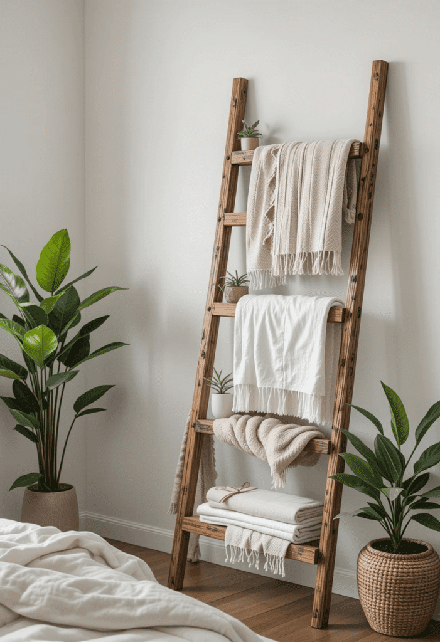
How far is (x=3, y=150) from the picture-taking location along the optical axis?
3.45 m

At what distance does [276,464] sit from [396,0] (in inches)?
70.1

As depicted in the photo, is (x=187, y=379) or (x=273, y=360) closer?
(x=273, y=360)

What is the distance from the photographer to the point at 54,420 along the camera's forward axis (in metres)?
3.23

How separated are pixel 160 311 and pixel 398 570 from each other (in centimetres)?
165

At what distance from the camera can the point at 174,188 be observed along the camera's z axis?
3434 millimetres

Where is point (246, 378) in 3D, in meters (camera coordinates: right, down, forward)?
(0.11, 0.23, 2.88)

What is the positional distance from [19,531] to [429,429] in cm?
149

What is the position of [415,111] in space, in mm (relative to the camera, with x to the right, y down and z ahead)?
(714, -768, 2664)

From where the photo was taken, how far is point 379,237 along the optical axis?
9.05 ft

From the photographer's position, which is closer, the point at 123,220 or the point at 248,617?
the point at 248,617

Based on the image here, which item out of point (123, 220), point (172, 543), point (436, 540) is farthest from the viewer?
point (123, 220)

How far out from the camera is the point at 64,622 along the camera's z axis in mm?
1383

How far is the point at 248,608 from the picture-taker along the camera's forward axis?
107 inches

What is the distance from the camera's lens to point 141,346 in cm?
357

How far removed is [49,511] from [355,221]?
5.86 ft

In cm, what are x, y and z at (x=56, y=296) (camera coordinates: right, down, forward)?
(-68, -10, 302)

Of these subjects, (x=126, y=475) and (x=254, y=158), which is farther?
(x=126, y=475)

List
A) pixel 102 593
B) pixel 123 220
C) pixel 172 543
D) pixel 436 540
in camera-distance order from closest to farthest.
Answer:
1. pixel 102 593
2. pixel 436 540
3. pixel 172 543
4. pixel 123 220

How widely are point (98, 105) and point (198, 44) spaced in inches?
27.7

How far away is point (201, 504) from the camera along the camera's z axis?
120 inches

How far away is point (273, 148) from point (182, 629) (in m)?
1.99

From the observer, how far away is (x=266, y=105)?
3080 mm
